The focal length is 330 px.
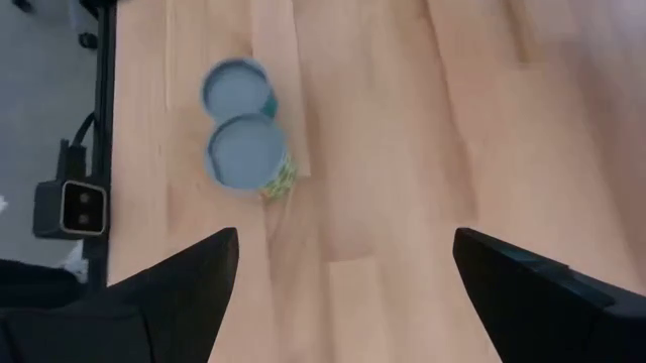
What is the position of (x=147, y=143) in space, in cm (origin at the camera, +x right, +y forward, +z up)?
(-16.8, 31.9, 4.0)

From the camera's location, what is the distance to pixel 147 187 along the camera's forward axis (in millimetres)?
308

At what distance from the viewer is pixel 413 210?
285 millimetres

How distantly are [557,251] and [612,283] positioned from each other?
46 millimetres

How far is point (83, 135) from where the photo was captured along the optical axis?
1.007 feet

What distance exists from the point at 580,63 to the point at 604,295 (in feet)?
1.12

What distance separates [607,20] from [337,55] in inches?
10.34

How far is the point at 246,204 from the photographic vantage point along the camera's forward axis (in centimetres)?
29.8

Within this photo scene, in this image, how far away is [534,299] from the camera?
7.2cm

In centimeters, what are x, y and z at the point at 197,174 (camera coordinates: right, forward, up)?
(-11.5, 30.8, 0.9)

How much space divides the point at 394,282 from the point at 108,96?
337 mm

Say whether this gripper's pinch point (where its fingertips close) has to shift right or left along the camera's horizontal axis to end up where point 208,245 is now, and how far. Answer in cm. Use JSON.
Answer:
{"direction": "left", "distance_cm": 4.1}

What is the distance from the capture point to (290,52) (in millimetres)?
331

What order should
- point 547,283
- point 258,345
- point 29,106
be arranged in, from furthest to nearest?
1. point 29,106
2. point 258,345
3. point 547,283

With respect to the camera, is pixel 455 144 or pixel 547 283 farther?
pixel 455 144

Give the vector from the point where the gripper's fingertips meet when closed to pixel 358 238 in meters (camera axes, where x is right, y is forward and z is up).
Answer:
(0.024, 0.174, -0.028)

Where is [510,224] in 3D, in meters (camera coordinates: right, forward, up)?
(0.164, 0.277, -0.034)

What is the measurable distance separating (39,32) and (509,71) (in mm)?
1860

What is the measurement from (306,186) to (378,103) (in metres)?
0.10

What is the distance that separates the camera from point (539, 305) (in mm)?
71

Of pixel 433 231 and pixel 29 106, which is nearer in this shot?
pixel 433 231

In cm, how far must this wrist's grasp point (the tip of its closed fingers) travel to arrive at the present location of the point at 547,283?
5.6

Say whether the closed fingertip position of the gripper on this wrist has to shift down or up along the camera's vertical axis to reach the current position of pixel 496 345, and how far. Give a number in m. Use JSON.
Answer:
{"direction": "down", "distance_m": 0.025}

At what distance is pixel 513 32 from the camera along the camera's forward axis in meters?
0.32

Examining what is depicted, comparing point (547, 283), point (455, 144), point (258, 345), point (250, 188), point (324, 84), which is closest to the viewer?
point (547, 283)

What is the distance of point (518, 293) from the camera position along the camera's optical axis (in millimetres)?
77
